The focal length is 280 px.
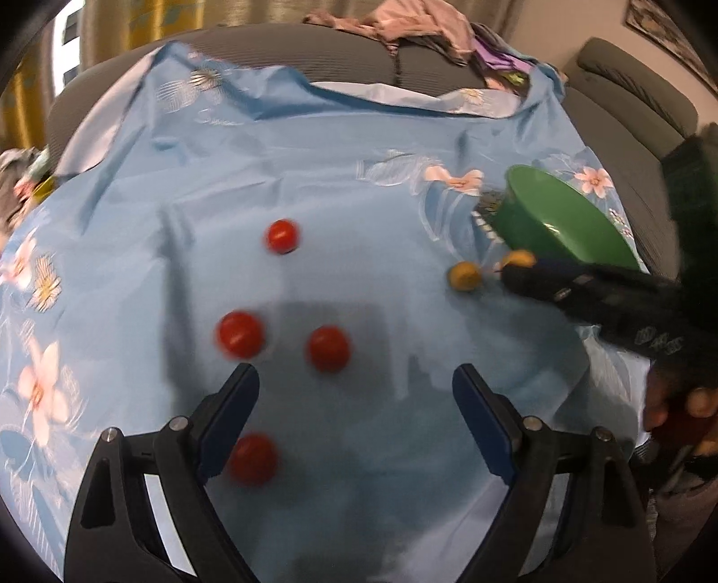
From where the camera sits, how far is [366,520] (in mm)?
108

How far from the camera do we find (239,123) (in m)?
0.373

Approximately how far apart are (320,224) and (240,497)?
21.9cm

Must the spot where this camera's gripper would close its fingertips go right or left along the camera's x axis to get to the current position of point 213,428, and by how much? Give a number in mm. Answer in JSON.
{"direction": "left", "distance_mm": 44}

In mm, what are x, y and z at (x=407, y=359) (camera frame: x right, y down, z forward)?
(32, 44, 179)

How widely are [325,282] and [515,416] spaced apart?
0.163 meters

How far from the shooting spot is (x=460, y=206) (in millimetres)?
253

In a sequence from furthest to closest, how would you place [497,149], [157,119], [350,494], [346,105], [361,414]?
[497,149] > [346,105] > [157,119] > [361,414] > [350,494]

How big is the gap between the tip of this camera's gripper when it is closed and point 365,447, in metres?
0.055

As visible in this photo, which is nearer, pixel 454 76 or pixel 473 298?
pixel 473 298

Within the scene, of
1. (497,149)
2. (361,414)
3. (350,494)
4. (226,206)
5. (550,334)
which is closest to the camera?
(350,494)

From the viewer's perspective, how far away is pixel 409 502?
113mm

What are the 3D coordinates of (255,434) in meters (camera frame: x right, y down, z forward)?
(-0.055, 0.074, 0.123)

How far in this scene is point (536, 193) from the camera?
0.948 ft

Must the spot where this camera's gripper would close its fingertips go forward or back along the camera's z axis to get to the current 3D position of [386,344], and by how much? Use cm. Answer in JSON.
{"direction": "forward", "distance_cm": 5.4}

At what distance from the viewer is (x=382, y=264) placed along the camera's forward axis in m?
0.228

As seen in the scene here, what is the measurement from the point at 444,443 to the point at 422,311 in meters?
0.100

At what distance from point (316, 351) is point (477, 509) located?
0.132 meters

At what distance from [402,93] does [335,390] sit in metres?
0.567

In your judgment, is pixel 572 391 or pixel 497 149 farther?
pixel 497 149

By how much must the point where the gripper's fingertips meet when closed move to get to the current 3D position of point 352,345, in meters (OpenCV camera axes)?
(-0.004, 0.000, 0.049)

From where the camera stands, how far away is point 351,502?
0.382 ft

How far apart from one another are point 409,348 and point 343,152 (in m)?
0.272

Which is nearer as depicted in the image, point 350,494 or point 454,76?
point 350,494

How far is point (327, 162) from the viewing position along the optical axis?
0.273m

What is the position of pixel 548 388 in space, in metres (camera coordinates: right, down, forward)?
(0.129, 0.066, 0.149)

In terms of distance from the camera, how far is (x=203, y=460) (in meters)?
0.057
